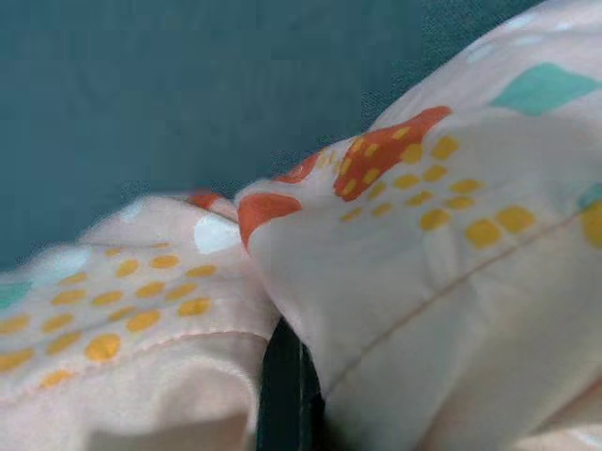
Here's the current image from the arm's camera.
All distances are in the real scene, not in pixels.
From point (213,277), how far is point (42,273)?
around 0.059 m
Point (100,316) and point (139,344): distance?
around 0.021 m
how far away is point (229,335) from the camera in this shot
around 0.076 m
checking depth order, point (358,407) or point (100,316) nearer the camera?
point (358,407)
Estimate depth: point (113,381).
around 0.075 m
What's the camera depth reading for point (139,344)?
around 0.078 m
